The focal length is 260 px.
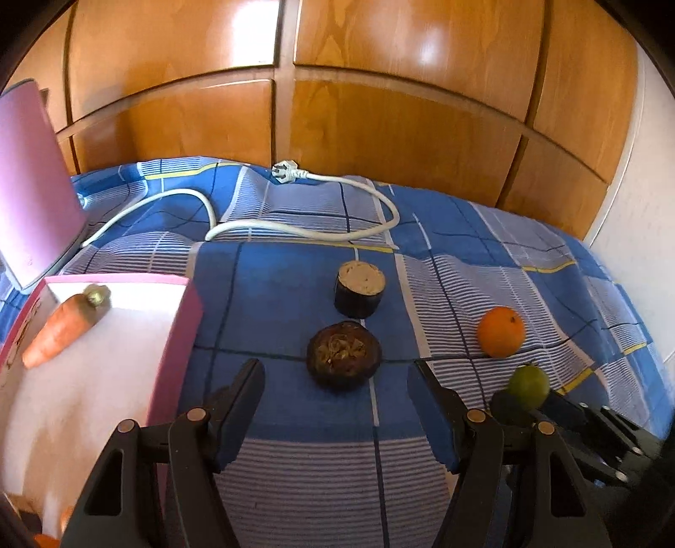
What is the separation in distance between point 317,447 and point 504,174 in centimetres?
47.9

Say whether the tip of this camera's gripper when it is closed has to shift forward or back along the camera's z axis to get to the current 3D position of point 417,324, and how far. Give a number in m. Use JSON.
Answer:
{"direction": "forward", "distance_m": 0.054}

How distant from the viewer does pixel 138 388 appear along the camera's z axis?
0.372 feet

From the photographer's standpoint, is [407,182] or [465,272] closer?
[465,272]

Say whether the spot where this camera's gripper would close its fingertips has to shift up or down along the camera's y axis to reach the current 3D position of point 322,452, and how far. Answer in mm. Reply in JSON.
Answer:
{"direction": "down", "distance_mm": 47}

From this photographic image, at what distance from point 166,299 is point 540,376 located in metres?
0.255

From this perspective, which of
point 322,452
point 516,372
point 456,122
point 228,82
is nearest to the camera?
point 322,452

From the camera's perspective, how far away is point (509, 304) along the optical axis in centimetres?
20.9

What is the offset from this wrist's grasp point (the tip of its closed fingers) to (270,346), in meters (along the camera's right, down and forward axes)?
(-0.040, -0.002, 0.025)

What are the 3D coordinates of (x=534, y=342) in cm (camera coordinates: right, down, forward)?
(17.9, 4.4, 17.9)

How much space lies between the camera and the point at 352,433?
12.5cm

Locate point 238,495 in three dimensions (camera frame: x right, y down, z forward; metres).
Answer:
(-0.047, 0.099, 0.092)

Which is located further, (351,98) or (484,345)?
(351,98)

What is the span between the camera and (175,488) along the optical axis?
39 mm

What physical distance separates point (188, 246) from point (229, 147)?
0.202 metres

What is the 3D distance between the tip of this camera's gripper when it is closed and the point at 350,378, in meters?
0.014

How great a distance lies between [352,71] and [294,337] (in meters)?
0.324

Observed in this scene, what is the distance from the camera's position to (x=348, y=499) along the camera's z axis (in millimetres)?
98

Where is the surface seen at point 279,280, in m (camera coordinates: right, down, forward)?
(-0.041, -0.010, 0.190)

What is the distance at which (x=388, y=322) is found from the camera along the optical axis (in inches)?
7.20

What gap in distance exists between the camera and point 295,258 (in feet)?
0.673

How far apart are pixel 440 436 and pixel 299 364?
99mm

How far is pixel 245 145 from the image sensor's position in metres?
0.302

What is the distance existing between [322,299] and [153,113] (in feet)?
1.194

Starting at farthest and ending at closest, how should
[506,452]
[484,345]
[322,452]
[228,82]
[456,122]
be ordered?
1. [456,122]
2. [228,82]
3. [484,345]
4. [322,452]
5. [506,452]

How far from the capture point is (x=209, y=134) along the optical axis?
27.8 centimetres

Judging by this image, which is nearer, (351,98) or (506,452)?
(506,452)
